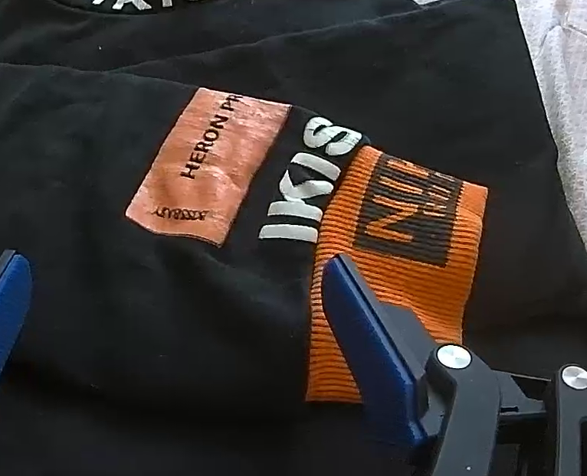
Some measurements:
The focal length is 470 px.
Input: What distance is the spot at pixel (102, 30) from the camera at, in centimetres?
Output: about 21.5 cm
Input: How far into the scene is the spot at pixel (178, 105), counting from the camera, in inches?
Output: about 7.2 in
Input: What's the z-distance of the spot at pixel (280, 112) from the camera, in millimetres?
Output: about 182 mm
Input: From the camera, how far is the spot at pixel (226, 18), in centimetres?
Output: about 21.8 cm
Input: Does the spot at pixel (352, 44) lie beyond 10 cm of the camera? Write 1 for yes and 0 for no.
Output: 1
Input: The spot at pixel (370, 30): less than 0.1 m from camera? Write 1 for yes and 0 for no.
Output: 0
